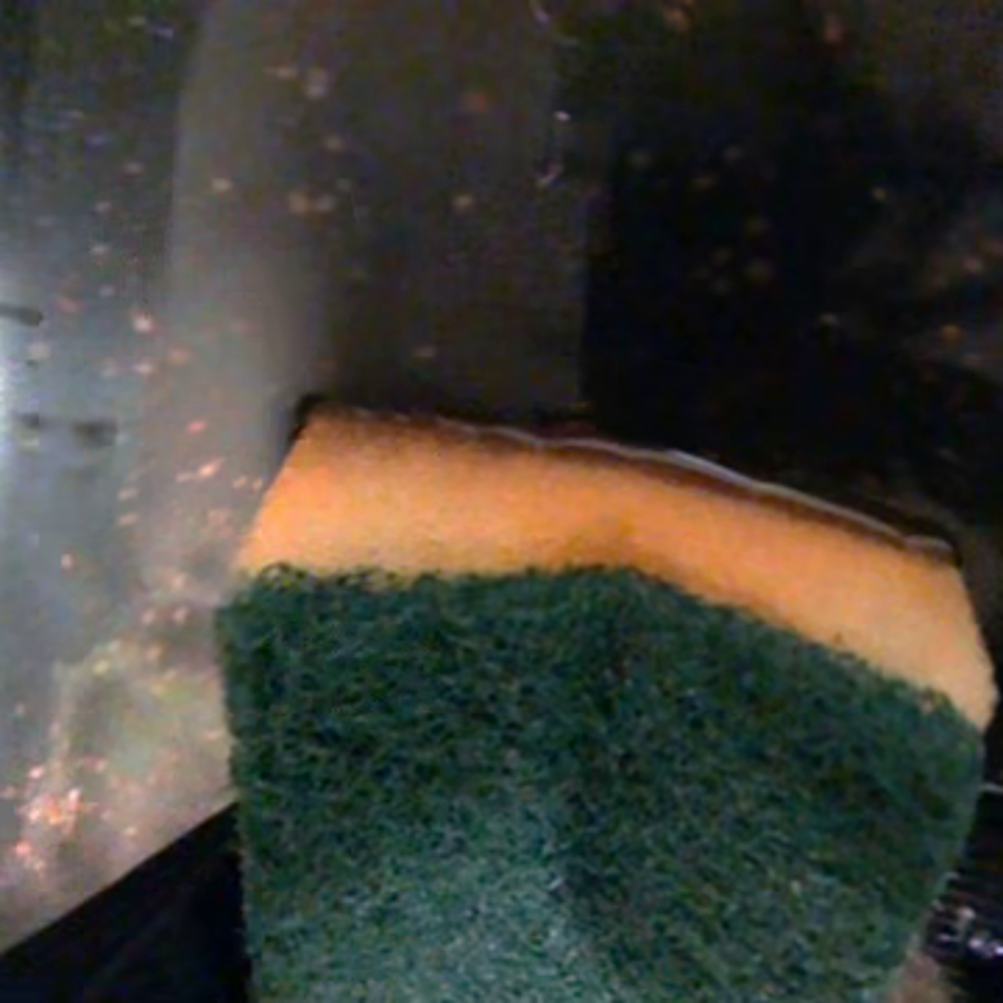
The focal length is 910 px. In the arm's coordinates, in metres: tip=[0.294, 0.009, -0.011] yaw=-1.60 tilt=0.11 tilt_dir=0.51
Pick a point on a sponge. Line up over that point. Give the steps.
Sponge: at (594, 753)
Where the gripper would land: (616, 823)
Offset right in the picture ≈ -0.001 m
Offset up in the picture ≈ 0.022 m
Picture right, in the arm's axes = (cos(yaw), sin(yaw)) = (cos(-1.60), sin(-1.60)) = (-0.029, -1.000)
Picture up, in the arm's axes = (-sin(yaw), cos(yaw)) = (1.000, -0.029)
Move = offset right × picture right + offset up × picture up = -0.001 × (-0.029, -1.000) + 0.022 × (1.000, -0.029) = (0.022, 0.000) m
Goal = tip + move = (0.294, 0.009) + (0.022, 0.000) = (0.316, 0.009) m
Length of the move = √(0.022² + 0.000²) = 0.022 m
Lined up to begin with (within 0.02 m)? 0.022 ≥ 0.02, so no
